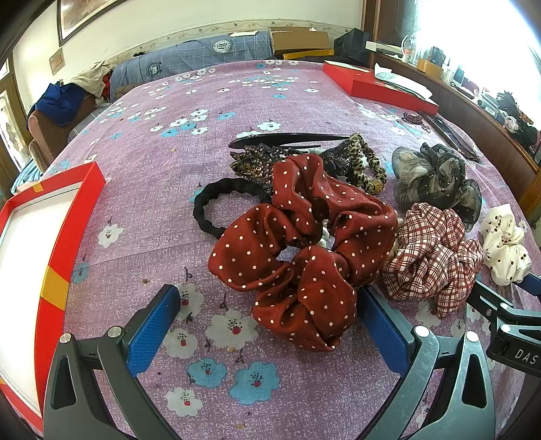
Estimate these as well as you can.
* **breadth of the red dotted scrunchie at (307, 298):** 6.6 centimeters
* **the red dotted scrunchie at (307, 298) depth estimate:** 8.3 centimeters
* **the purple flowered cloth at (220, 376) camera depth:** 8.4 centimeters
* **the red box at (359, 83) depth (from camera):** 29.5 centimeters
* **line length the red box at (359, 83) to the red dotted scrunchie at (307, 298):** 39.7 centimeters
